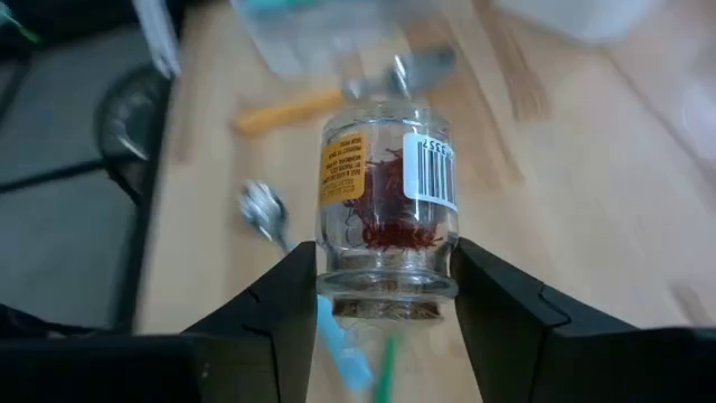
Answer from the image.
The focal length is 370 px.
The length of the spice jar near x=386, y=228 is what? -> 5.5 centimetres
How wide does the hand have to open to take the spice jar near x=386, y=228? -> 3.6 centimetres
Depth reading at the spice jar near x=386, y=228? -> 8.7 centimetres
